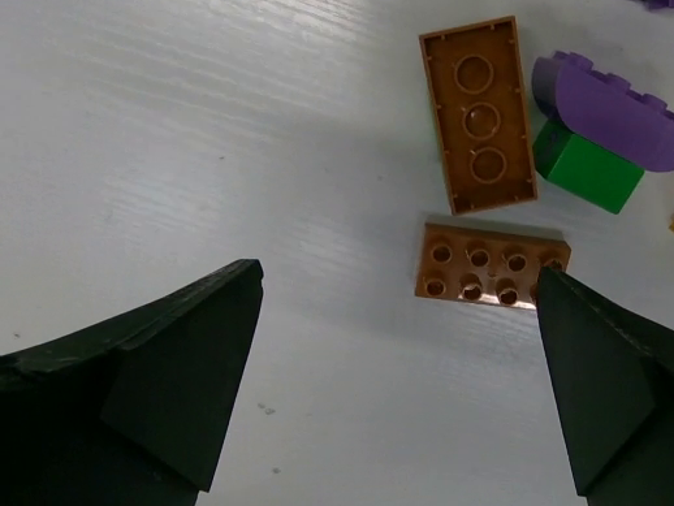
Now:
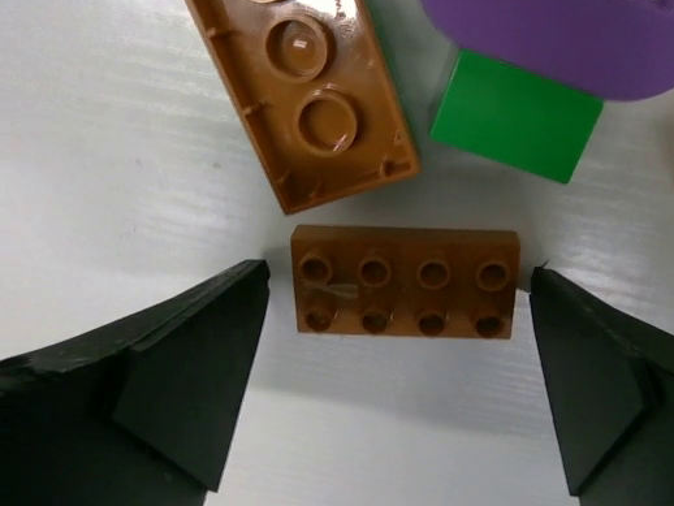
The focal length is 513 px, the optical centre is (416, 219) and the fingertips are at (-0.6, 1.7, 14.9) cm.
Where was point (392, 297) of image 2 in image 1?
[487, 276]
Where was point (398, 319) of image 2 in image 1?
[488, 292]
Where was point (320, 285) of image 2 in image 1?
[442, 265]
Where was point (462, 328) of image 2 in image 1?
[525, 301]
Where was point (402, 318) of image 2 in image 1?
[491, 291]
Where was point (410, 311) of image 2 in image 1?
[496, 287]
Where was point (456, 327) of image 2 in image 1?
[522, 300]
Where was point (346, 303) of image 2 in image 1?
[456, 278]
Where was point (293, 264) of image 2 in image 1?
[424, 249]
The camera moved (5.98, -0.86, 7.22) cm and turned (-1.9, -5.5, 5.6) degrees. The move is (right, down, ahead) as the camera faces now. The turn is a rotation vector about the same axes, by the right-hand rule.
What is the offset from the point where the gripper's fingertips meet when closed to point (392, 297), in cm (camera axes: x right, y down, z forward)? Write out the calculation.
Same point in image 1: (487, 276)
Lens distortion: small
Without the rotation = (487, 276) rotated by (1.9, 5.5, -5.6) degrees = (542, 250)
Shift in x = 542 − 392 = 150 px
Pixels from centre = 542 − 416 = 126 px
Depth = (focal length × move right − pixels from centre × move ahead) ÷ shift = (513 × 5.98 − 126 × 7.22) ÷ 150 = (3067.74 − 909.72) ÷ 150 = 2158.02 ÷ 150 = 14.4 cm
Right of the camera = (x − centre x) × depth ÷ focal length = (392 − 416) × 14.4 ÷ 513 = -0.7 cm
Down from the camera = (y − centre y) × depth ÷ focal length = (297 − 219) × 14.4 ÷ 513 = 2.2 cm
From the fingertips = (right, down, depth) − fingertips = (-0.7, 2.2, 14.4) − (-0.6, 1.7, 14.9) = (-0.1, 0.5, -0.5) cm
Between the fingers? yes
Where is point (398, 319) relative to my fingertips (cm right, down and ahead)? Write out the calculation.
Same point in image 1: (488, 292)
Lens distortion: small
Without the rotation = (488, 292) rotated by (1.9, 5.5, -5.6) degrees = (545, 266)
Shift in x = 545 − 398 = 147 px
Pixels from centre = 545 − 416 = 129 px
Depth = (focal length × move right − pixels from centre × move ahead) ÷ shift = (513 × 5.98 − 129 × 7.22) ÷ 147 = (3067.74 − 931.38) ÷ 147 = 2136.36 ÷ 147 = 14.5 cm
Right of the camera = (x − centre x) × depth ÷ focal length = (398 − 416) × 14.5 ÷ 513 = -0.5 cm
Down from the camera = (y − centre y) × depth ÷ focal length = (319 − 219) × 14.5 ÷ 513 = 2.8 cm
From the fingertips = (right, down, depth) − fingertips = (-0.5, 2.8, 14.5) − (-0.6, 1.7, 14.9) = (0.1, 1.1, -0.4) cm
Between the fingers? yes
